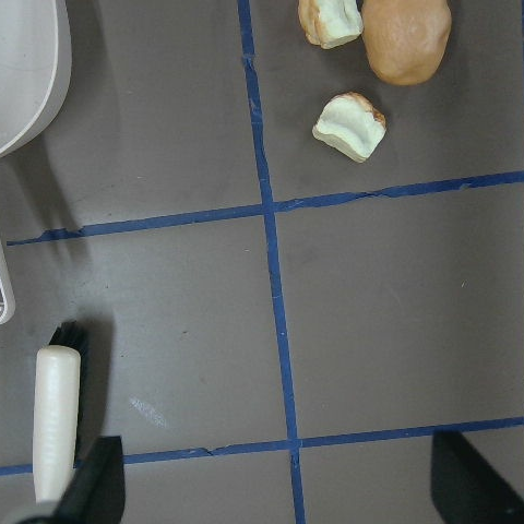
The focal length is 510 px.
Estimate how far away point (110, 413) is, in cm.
51.2
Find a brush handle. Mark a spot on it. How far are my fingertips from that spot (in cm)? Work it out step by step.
Where the fingertips would meet: at (273, 444), depth ≈ 16.0 cm
Brush handle: at (57, 379), depth ≈ 44.4 cm
Ahead = object depth − fingertip depth = 44.4 − 16.0 = 28.4 cm
Right of the fingertips ≈ -16.8 cm
Down from the fingertips ≈ 4.5 cm
Distance = √(ahead² + right² + down²) = √(28.4² + (-16.8)² + 4.5²) = 33.3 cm
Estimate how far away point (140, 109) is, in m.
0.45
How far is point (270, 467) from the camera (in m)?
0.52
